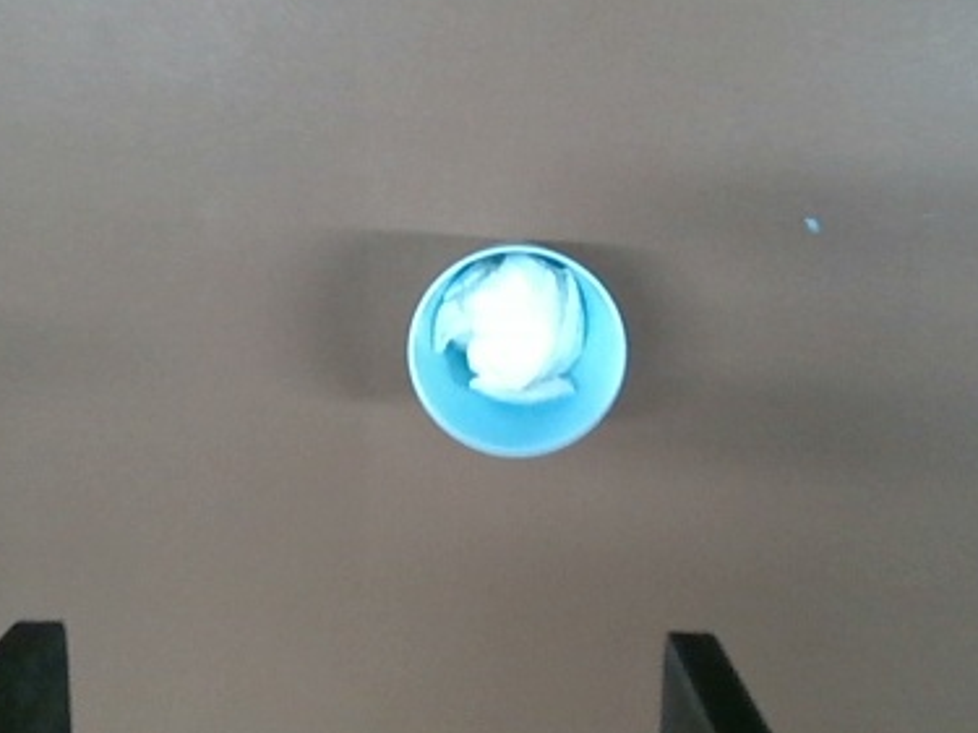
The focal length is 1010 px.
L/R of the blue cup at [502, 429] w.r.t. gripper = right
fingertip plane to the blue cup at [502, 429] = 22.1cm
